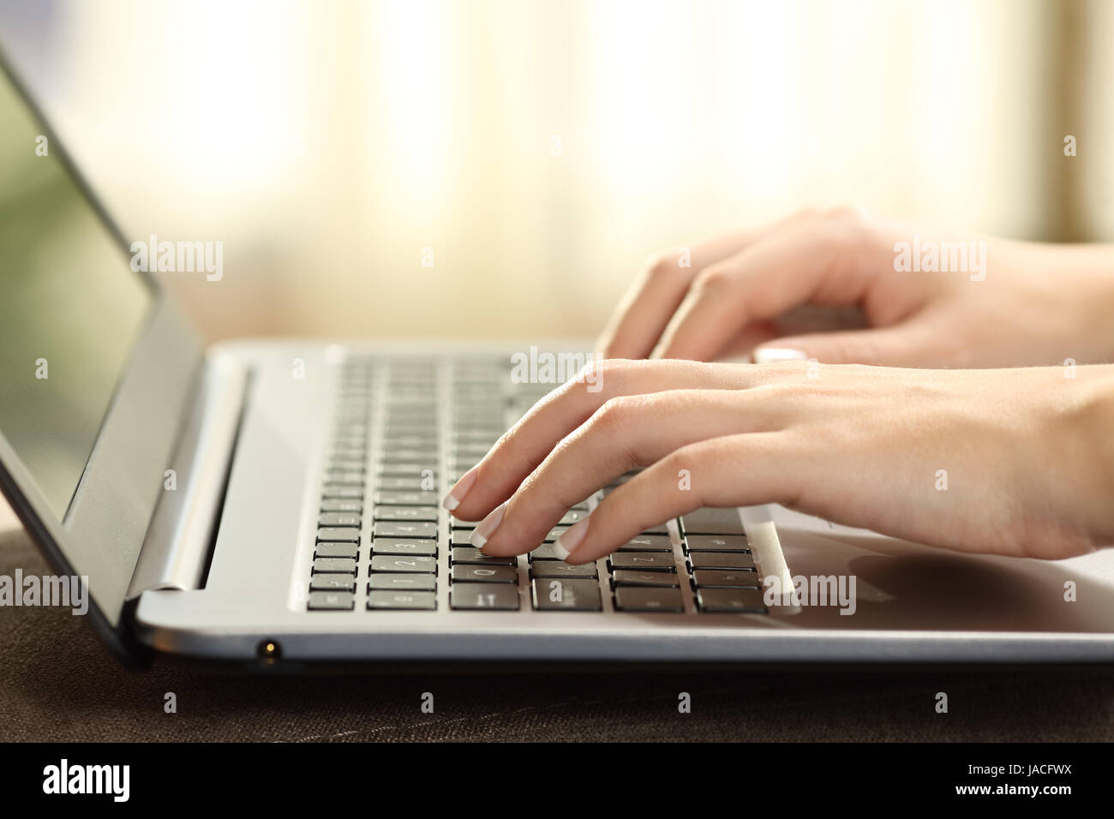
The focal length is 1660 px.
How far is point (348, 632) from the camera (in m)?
0.35
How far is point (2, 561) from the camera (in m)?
0.43
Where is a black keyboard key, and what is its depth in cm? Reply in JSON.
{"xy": [566, 595], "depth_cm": 36.6}
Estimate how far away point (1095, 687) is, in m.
0.37
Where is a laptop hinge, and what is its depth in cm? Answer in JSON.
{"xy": [194, 482], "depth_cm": 42.4}
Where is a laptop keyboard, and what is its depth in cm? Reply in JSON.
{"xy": [434, 545], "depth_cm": 39.1}
